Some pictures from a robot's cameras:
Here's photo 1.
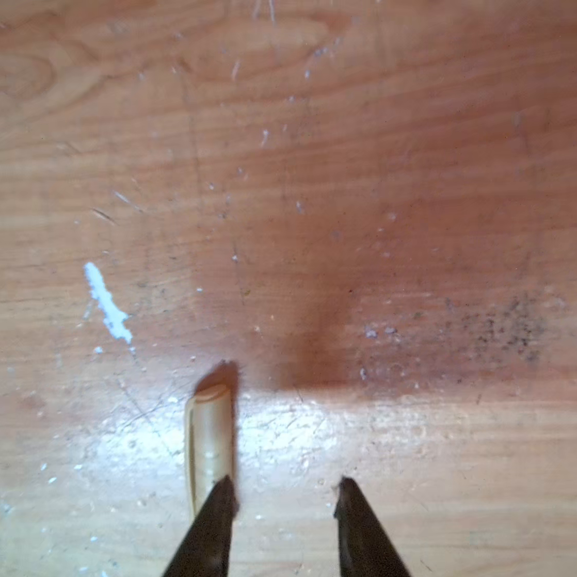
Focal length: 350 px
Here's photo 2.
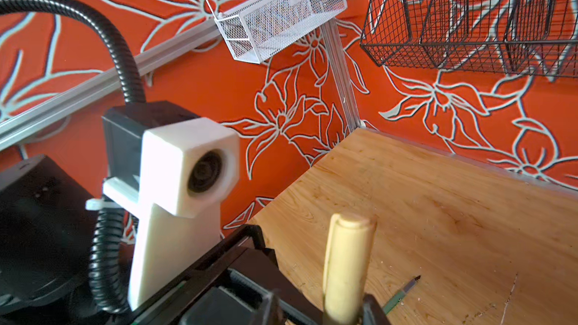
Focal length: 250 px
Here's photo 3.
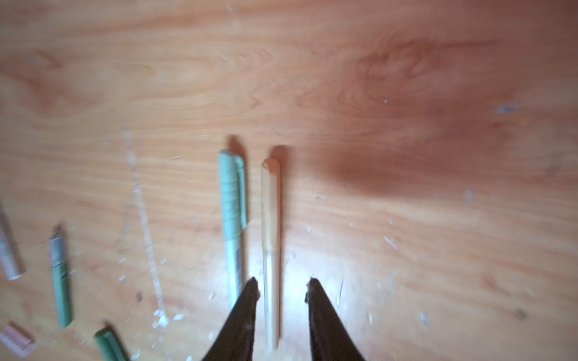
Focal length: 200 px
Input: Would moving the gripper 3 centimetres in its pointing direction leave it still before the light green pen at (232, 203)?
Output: yes
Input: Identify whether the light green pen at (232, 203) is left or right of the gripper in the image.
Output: left
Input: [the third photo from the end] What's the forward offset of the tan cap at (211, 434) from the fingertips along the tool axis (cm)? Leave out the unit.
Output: 2.7
